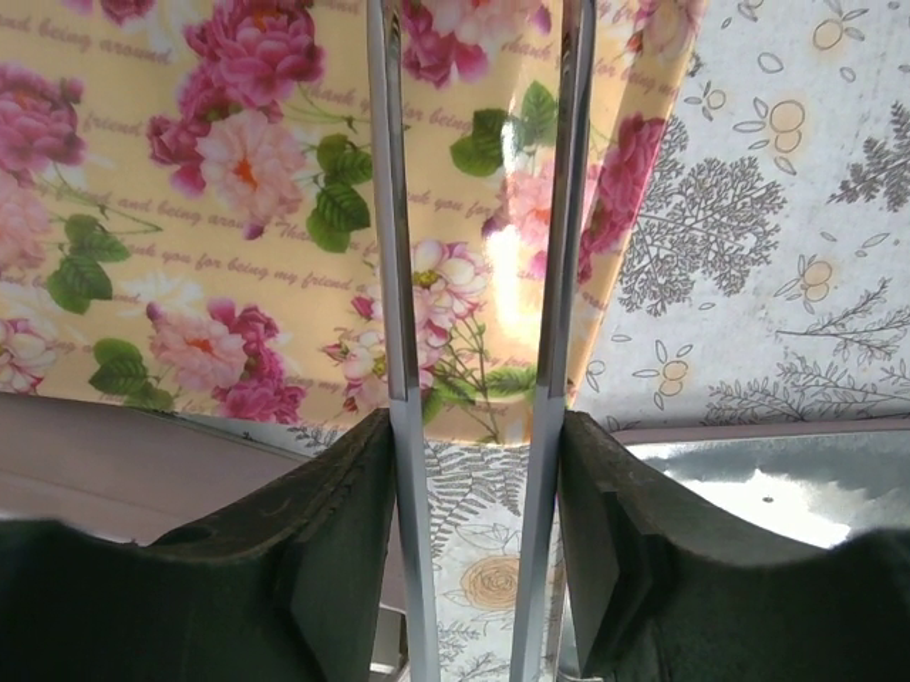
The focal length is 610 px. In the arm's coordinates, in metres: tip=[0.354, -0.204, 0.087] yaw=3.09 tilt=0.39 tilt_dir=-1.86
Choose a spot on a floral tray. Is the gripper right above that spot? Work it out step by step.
Floral tray: pixel (130, 235)
Where the gripper would land: (465, 306)
Error right in the picture ≈ -0.103 m
Error up in the picture ≈ 0.028 m
Picture right, in the arm's axes = (cos(yaw), sin(yaw)) = (cos(3.09), sin(3.09)) = (-0.999, 0.052)
Picture up, in the arm's axes = (-sin(yaw), cos(yaw)) = (-0.052, -0.999)
Move = error right × picture right + error up × picture up = -0.103 × (-0.999, 0.052) + 0.028 × (-0.052, -0.999) = (0.101, -0.033) m
Goal = tip + move = (0.354, -0.204) + (0.101, -0.033) = (0.455, -0.237) m
Distance to move = √(0.101² + (-0.033)²) = 0.106 m
Lined up (within 0.02 m)? 0.106 ≥ 0.02, so no
